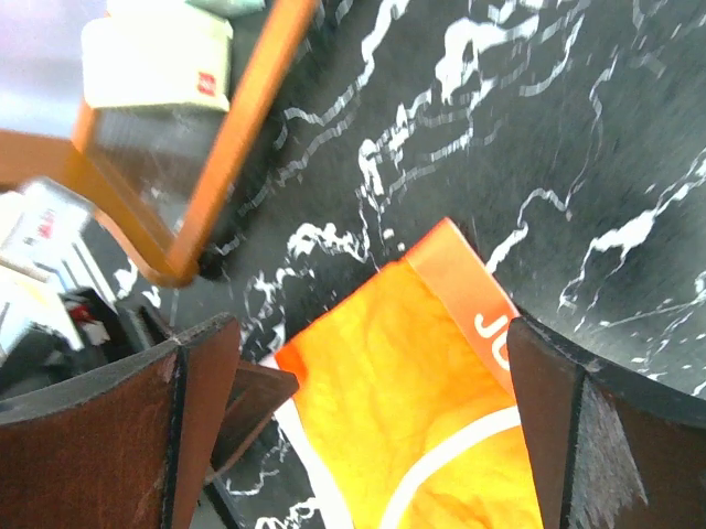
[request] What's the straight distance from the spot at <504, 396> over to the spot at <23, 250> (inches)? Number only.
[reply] 9.1
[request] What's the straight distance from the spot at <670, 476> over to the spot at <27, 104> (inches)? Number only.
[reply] 19.9
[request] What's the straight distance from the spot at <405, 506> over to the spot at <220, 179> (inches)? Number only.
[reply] 9.5
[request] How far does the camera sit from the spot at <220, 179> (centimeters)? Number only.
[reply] 33.0
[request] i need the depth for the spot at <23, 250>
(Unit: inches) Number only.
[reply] 8.6
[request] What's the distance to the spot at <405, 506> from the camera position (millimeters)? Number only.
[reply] 282
